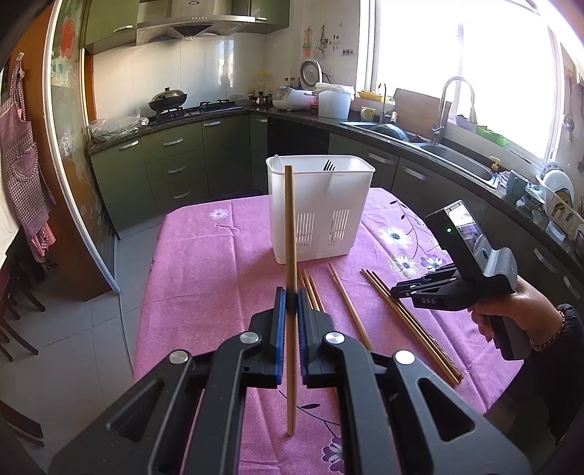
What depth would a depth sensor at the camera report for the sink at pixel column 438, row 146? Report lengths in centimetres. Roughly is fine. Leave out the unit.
91

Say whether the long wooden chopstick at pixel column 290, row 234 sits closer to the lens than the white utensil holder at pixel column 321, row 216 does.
yes

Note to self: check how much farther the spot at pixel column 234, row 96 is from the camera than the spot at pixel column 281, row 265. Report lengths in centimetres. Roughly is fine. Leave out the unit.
149

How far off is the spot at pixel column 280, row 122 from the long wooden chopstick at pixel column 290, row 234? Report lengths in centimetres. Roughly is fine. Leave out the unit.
140

